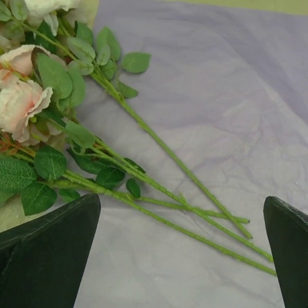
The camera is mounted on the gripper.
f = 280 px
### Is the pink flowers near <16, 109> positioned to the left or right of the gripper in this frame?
Left, that's it.

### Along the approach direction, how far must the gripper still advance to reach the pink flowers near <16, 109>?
Close to 138 mm.

